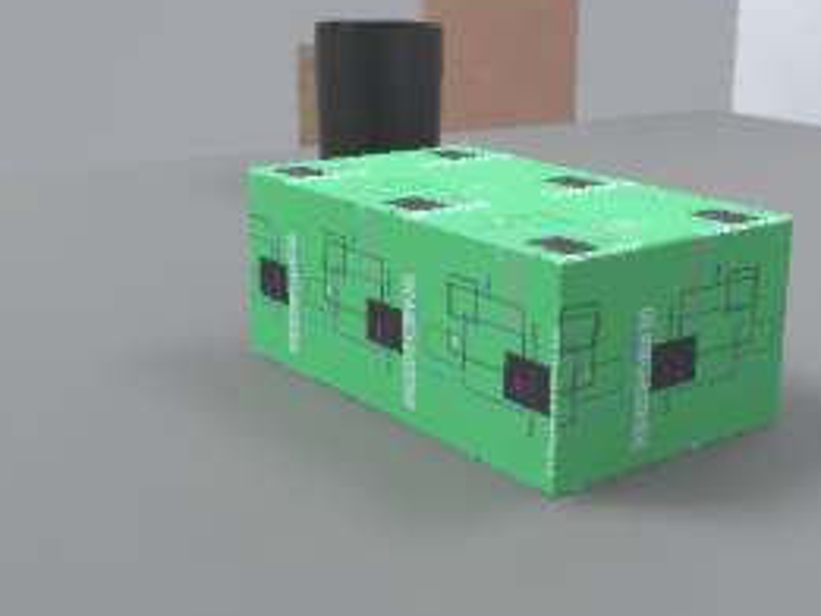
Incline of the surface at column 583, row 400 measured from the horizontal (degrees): 90
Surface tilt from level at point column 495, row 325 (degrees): 90
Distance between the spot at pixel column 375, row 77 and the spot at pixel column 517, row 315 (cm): 29.0
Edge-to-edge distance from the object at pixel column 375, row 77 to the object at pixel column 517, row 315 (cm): 15.8
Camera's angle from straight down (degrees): 74
